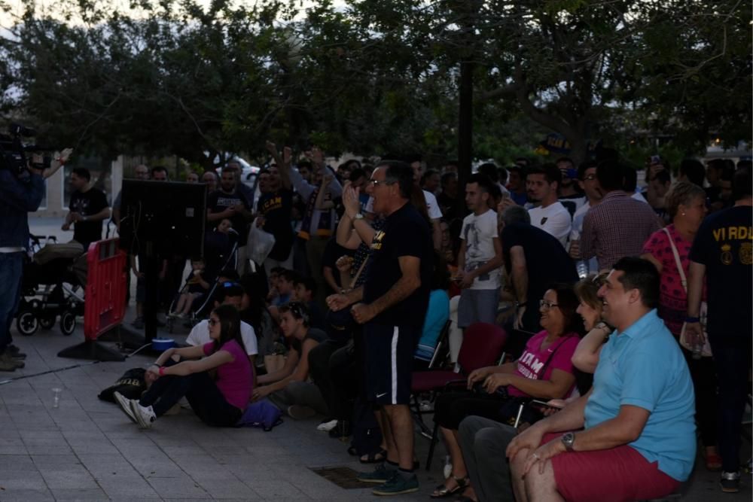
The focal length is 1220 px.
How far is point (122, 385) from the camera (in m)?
9.742
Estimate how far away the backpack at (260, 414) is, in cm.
925.8
